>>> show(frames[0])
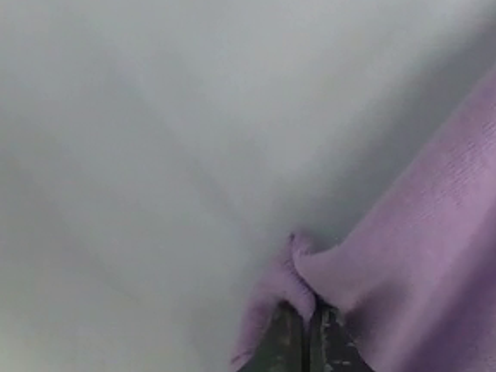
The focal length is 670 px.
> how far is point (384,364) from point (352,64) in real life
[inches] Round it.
3 in.
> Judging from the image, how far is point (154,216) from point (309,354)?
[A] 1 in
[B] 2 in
[B]
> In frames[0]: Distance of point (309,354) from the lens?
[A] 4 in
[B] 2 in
[A]
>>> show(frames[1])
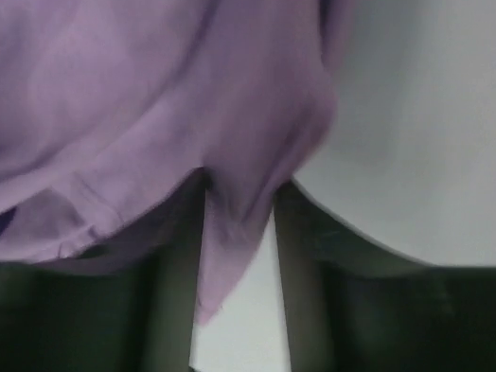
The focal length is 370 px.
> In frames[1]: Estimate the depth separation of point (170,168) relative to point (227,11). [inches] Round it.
1 in.
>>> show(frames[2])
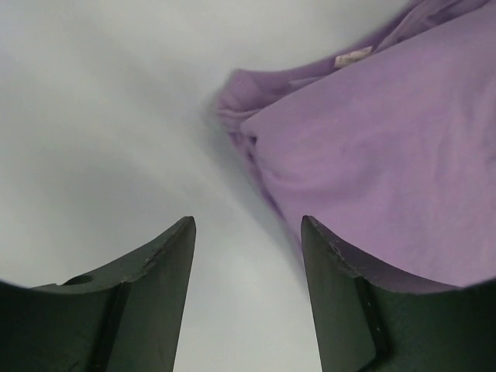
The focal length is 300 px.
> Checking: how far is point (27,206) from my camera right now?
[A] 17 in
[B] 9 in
[B]
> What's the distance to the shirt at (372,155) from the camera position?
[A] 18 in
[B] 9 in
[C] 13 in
[B]
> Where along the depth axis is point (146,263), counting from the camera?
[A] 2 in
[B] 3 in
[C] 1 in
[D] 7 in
[B]
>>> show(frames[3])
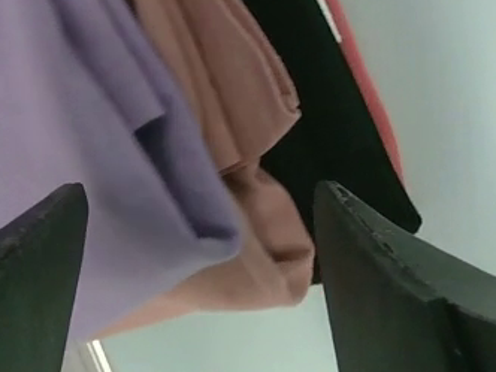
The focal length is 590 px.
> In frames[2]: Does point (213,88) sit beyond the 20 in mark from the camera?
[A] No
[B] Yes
[A]
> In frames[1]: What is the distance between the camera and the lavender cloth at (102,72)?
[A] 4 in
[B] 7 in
[B]
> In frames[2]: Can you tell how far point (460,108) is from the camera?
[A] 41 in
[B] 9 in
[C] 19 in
[B]
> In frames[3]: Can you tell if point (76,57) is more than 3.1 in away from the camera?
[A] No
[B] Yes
[B]
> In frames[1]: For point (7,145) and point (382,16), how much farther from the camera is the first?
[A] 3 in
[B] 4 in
[A]
